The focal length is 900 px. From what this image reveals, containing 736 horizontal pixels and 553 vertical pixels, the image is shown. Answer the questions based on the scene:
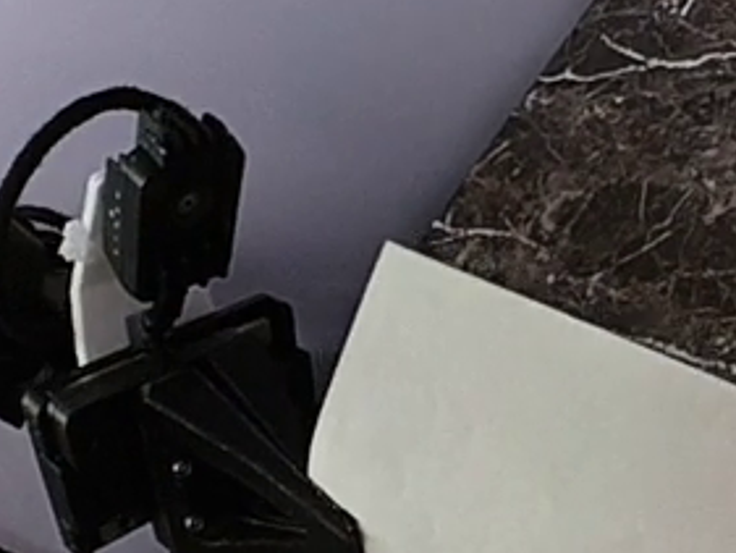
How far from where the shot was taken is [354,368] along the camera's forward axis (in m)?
0.227

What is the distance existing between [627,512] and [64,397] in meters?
0.165

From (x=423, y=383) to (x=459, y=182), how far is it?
2.047 feet

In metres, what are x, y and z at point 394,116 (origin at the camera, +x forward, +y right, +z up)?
(0.787, 0.022, 0.141)

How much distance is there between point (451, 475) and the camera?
0.707 feet

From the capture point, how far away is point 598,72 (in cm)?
71.3

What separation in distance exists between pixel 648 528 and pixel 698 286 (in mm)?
345

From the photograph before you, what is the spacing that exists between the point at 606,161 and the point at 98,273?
0.458m

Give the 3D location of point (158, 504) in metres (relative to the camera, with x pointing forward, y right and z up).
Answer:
(0.277, -0.068, -0.072)

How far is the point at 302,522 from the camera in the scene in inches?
9.54

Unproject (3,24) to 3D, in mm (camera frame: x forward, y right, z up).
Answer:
(646, -288, 191)

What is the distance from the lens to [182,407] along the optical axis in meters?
0.260

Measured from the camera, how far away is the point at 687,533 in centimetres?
18.8

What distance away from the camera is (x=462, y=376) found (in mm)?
212

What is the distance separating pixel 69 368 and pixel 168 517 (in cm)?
7.9

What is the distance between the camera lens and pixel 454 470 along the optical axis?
0.215 meters

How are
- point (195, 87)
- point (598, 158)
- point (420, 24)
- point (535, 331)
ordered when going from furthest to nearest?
point (420, 24) → point (195, 87) → point (598, 158) → point (535, 331)

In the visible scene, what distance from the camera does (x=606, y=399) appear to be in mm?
196

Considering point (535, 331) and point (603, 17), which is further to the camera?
point (603, 17)

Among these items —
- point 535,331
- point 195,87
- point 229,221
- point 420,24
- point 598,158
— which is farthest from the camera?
point 420,24

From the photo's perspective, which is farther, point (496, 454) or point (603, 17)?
point (603, 17)

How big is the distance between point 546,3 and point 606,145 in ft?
0.751
